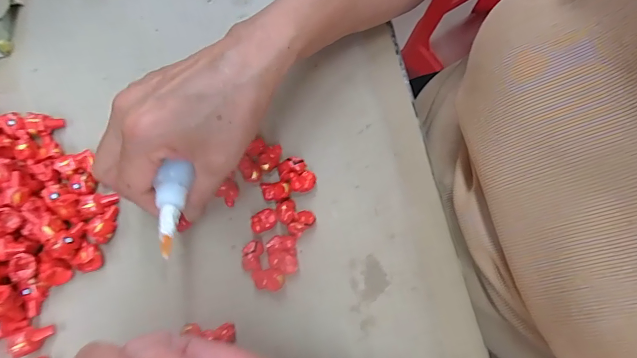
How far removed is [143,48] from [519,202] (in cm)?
30.2

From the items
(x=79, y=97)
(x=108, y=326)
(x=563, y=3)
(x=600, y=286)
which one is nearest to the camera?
(x=600, y=286)

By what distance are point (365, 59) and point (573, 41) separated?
15.5 cm

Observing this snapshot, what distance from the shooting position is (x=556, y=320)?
20.9 cm

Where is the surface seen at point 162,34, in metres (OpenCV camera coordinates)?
(-0.132, -0.122, 0.324)

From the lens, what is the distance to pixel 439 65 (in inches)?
39.93

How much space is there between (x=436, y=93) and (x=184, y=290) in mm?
294

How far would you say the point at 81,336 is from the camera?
247 mm

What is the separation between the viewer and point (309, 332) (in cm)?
25.4

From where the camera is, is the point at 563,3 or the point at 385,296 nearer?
the point at 563,3

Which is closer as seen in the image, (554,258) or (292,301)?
(554,258)

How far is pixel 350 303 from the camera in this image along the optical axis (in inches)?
10.25

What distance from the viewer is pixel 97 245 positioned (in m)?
0.262

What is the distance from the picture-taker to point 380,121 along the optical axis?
30.6 centimetres

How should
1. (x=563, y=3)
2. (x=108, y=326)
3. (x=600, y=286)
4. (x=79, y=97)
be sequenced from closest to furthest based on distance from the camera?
(x=600, y=286) → (x=563, y=3) → (x=108, y=326) → (x=79, y=97)

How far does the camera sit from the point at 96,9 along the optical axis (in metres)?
0.330

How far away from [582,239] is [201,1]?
12.78 inches

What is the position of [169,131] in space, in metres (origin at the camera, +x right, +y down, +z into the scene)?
(-0.080, -0.026, 0.205)

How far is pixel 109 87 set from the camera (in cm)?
30.6

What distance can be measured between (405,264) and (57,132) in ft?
0.907

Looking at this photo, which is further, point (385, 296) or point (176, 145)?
point (385, 296)

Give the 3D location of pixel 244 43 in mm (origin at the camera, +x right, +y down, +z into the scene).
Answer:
(-43, -78, 224)

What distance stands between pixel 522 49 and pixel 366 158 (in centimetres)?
11.9
